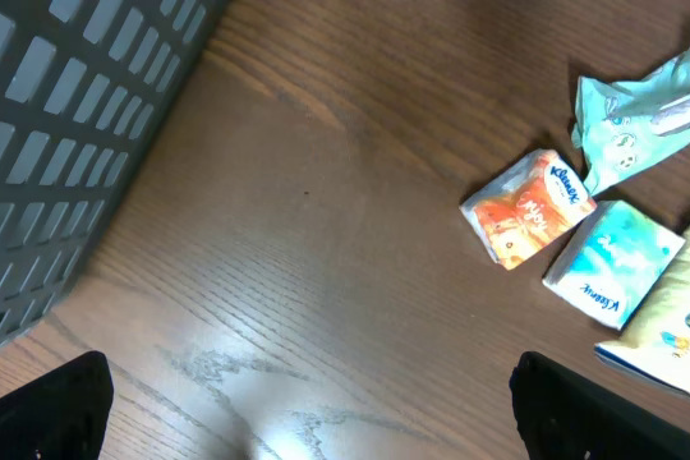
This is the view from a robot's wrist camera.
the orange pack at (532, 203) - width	7 cm.
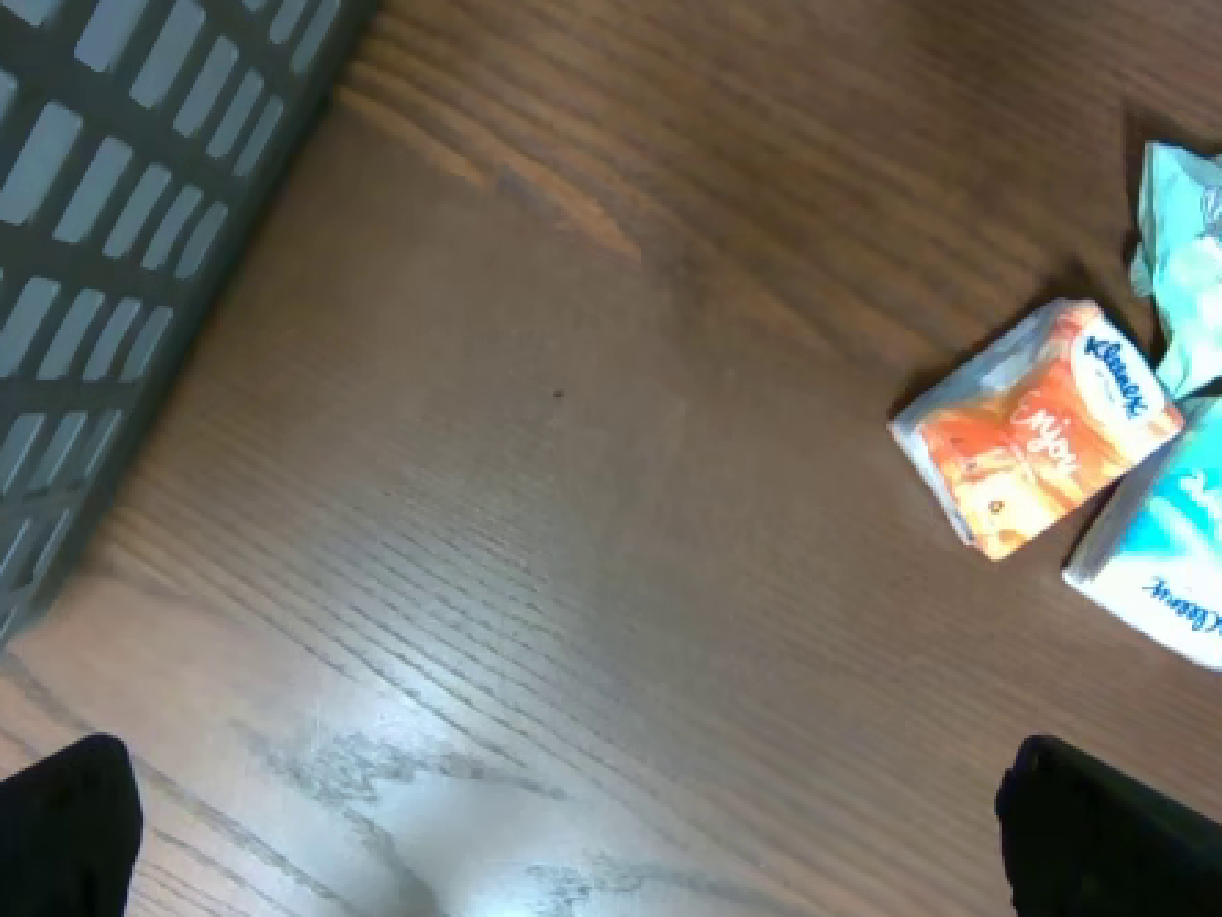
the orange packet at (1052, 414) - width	8 cm.
